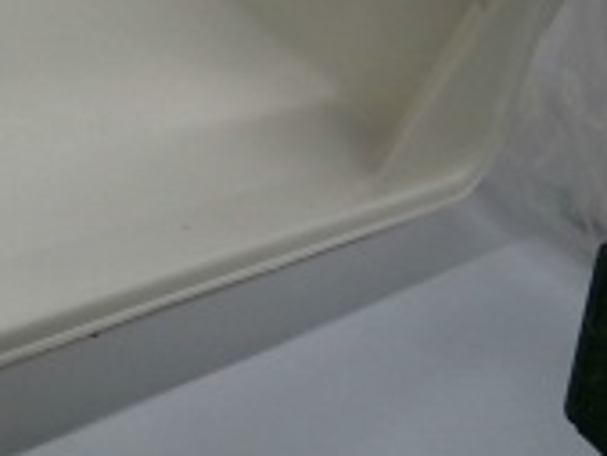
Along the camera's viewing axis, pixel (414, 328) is 21 centimetres out.
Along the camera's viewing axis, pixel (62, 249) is 19 centimetres out.
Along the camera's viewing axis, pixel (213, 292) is 20 centimetres out.
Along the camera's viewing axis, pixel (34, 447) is 15 centimetres out.
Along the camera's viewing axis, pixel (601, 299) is 10 centimetres out.
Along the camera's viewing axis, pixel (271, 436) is 17 centimetres out.
